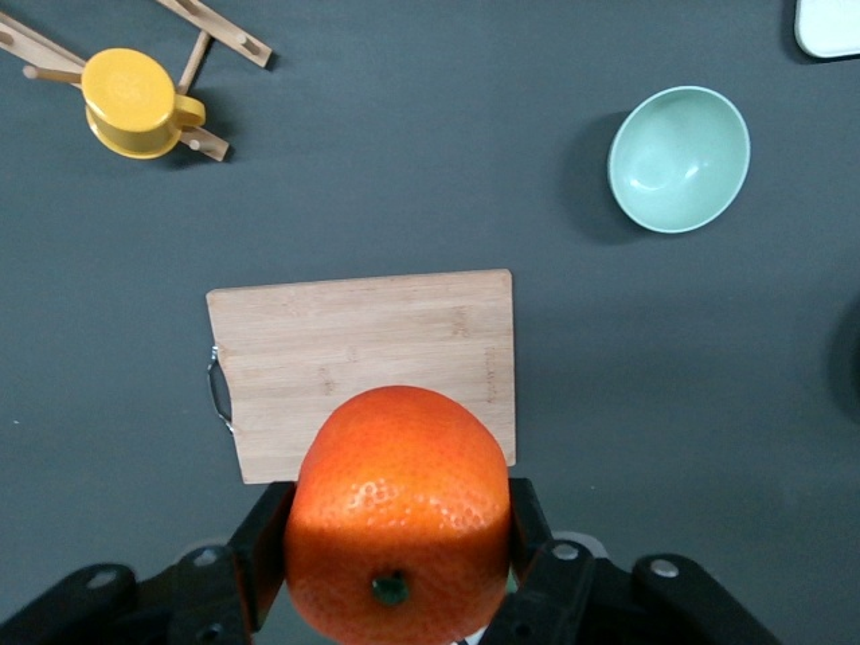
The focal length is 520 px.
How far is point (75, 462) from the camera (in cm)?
61.9
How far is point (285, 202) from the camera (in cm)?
54.4
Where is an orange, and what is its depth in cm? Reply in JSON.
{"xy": [398, 524], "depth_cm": 12.3}
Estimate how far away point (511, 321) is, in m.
0.574
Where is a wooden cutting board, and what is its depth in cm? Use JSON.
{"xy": [305, 346], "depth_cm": 57.6}
